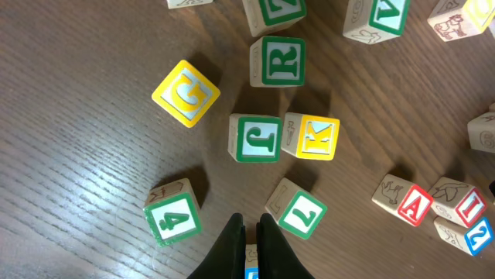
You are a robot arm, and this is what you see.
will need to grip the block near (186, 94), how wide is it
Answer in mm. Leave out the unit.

29

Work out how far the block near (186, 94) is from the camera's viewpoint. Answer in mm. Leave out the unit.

150

